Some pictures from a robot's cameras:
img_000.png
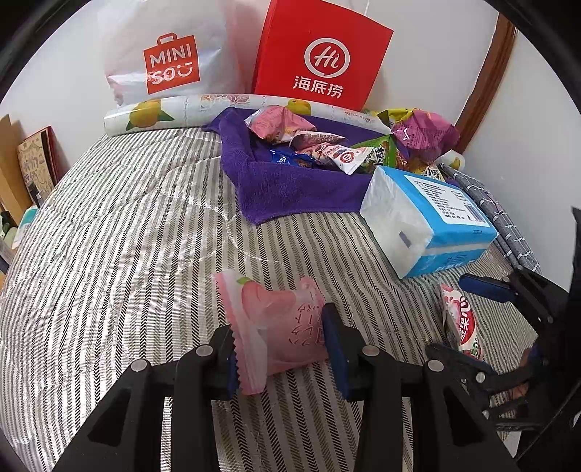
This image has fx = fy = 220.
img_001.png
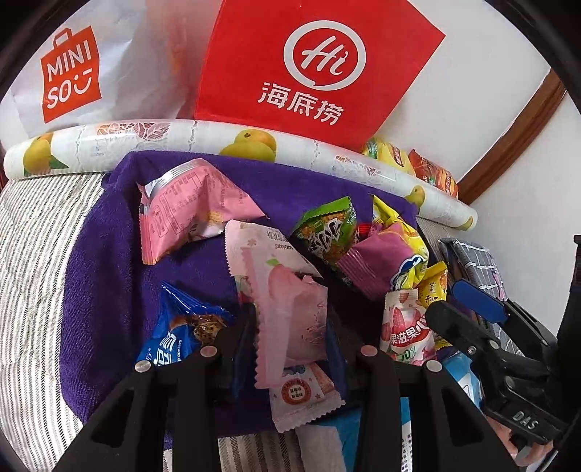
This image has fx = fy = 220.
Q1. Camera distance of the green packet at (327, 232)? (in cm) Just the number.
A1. 16.5

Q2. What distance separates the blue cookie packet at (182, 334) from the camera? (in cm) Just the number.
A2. 10.9

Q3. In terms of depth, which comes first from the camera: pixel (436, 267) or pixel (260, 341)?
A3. pixel (260, 341)

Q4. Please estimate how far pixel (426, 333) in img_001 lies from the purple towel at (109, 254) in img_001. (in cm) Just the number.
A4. 22.3

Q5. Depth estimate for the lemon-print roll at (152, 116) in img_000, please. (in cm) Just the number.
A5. 25.3

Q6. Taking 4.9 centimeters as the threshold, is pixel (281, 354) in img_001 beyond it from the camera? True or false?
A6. true

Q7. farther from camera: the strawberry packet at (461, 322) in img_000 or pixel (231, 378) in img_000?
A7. strawberry packet at (461, 322) in img_000

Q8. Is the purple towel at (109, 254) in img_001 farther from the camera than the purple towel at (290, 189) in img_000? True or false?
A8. false

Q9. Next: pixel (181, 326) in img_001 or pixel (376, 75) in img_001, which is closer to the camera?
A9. pixel (181, 326) in img_001

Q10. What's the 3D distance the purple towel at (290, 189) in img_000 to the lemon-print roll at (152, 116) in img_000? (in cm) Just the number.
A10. 27.3

